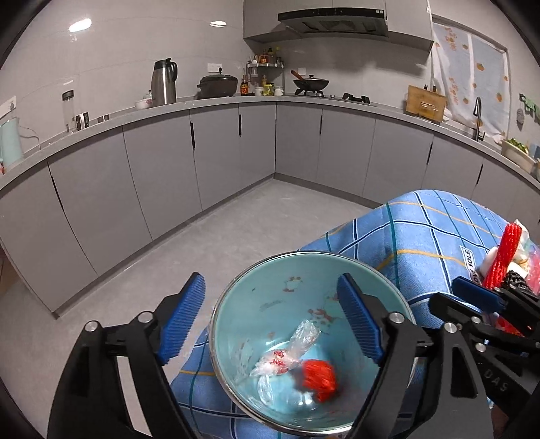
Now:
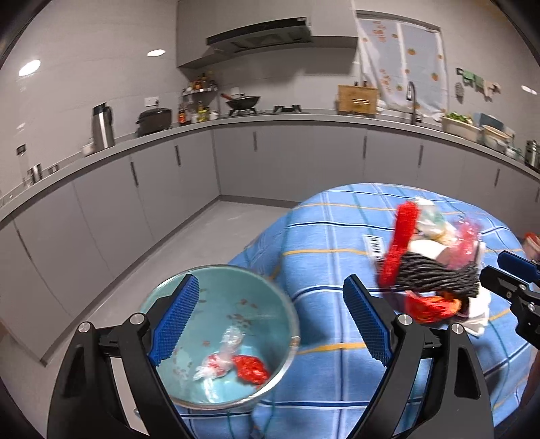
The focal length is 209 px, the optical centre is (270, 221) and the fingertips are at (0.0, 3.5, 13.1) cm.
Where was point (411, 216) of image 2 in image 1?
[517, 238]
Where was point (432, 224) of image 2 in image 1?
[522, 249]
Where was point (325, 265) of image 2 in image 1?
[439, 271]
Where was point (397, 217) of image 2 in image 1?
[503, 236]
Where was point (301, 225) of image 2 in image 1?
[405, 223]
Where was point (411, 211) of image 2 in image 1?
[517, 234]
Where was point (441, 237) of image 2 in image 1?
[524, 263]
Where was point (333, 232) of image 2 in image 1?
[435, 236]
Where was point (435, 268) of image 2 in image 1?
[527, 291]
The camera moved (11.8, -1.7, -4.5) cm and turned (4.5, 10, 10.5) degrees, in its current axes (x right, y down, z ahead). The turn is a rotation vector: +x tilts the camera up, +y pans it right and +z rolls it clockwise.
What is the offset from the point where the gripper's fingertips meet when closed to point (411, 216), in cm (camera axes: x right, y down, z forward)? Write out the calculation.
Match in image 1: (517, 238)
Lens distortion: too large to triangulate
Estimated depth ≈ 21.1 cm
Right of the camera ≈ 17.1 cm
Down from the camera ≈ -0.7 cm
Offset = (right, down, depth) − fingertips = (17.1, -0.7, 21.1) − (0.0, 3.5, 13.1) = (17.1, -4.2, 8.0) cm
Between the fingers? no
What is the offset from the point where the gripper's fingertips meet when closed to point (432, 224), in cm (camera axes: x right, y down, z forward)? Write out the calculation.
Match in image 1: (522, 249)
Lens distortion: too large to triangulate
Estimated depth ≈ 22.2 cm
Right of the camera ≈ 22.2 cm
Down from the camera ≈ 0.3 cm
Offset = (right, down, depth) − fingertips = (22.2, 0.3, 22.2) − (0.0, 3.5, 13.1) = (22.2, -3.2, 9.1) cm
Between the fingers? no
